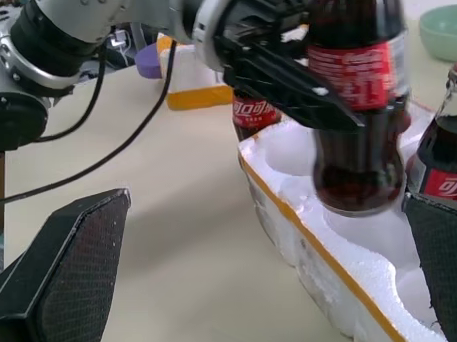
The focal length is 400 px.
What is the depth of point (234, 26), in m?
0.227
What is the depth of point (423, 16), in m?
0.673
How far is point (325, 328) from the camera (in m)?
0.324
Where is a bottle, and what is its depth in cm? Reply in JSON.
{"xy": [357, 22], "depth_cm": 19.4}
